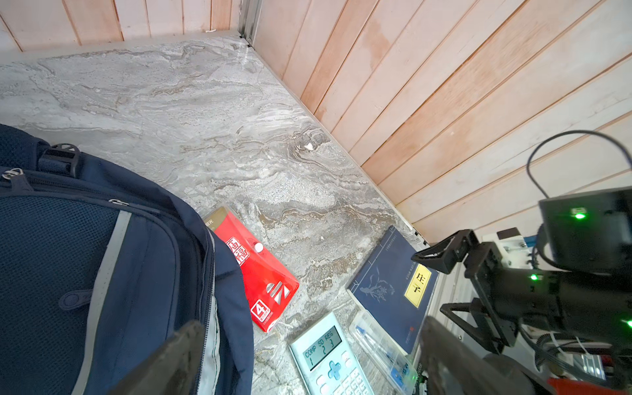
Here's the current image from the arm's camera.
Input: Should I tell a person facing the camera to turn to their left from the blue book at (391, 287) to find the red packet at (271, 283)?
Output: No.
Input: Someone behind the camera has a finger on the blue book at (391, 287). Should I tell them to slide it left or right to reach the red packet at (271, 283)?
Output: Left.
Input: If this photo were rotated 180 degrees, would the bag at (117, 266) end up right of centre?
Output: Yes.
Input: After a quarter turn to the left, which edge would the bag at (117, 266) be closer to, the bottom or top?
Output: Bottom.
